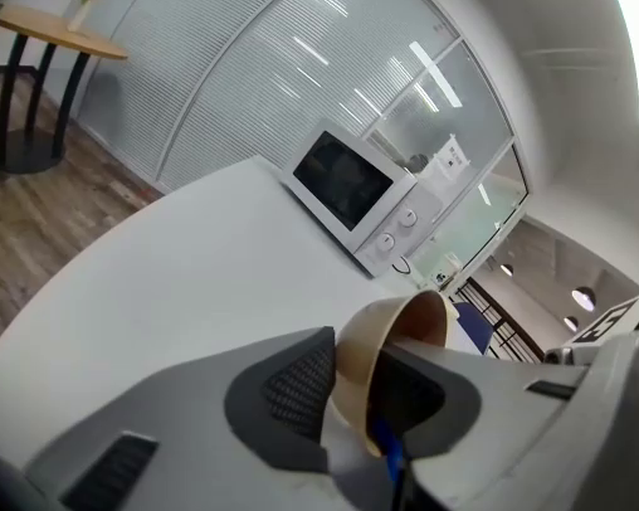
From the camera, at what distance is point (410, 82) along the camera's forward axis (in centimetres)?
87.9

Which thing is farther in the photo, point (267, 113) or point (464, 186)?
point (464, 186)

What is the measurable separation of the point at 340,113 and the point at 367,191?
94.3cm

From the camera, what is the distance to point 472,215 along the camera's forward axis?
1.601 metres

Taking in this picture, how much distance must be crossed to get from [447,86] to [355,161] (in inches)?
53.84

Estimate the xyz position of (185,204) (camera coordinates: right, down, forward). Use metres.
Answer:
(-0.193, -0.067, 0.239)

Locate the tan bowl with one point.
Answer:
(391,334)

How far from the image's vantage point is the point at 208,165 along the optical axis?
110.6cm

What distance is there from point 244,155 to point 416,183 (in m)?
1.129

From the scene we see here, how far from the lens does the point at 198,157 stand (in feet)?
3.504

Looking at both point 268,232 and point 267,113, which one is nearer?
point 268,232

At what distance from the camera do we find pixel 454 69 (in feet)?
2.588

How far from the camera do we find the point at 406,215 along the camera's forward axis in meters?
0.379

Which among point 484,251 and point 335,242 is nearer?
point 335,242

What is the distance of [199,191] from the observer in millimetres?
279

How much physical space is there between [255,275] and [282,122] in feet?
3.783

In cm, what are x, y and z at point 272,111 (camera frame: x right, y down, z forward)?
(-31.4, -87.1, 96.5)

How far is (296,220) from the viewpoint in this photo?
448mm
